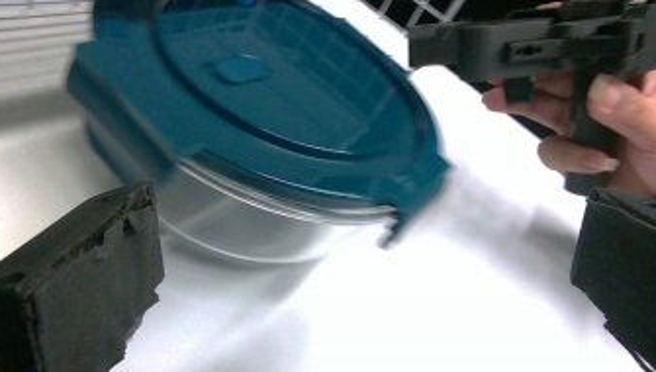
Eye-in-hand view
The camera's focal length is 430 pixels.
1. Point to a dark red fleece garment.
no dark red fleece garment in view
2. Could you work out the distance between the spot at (635,36) and the spot at (470,253)? [millimeters]
approx. 154 millimetres
